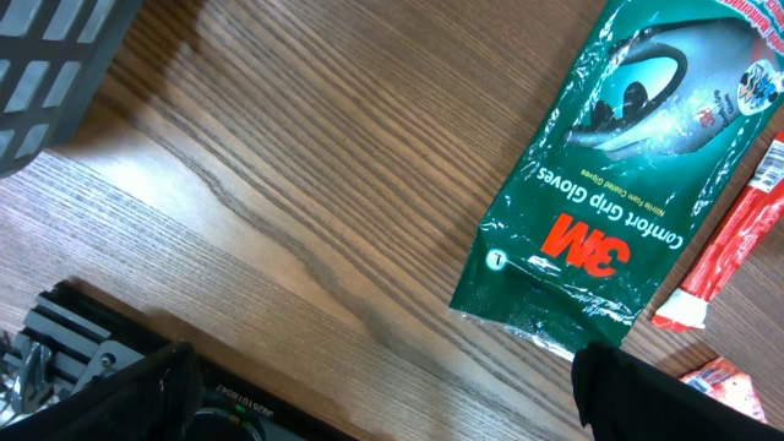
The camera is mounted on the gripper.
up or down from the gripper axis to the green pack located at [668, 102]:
up
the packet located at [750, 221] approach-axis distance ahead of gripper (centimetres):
17.4
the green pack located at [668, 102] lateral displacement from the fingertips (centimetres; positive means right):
+16.6
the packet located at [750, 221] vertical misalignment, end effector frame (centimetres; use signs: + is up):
-4.6
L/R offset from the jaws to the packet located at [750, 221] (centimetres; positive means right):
+24.7
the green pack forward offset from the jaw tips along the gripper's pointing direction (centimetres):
17.4
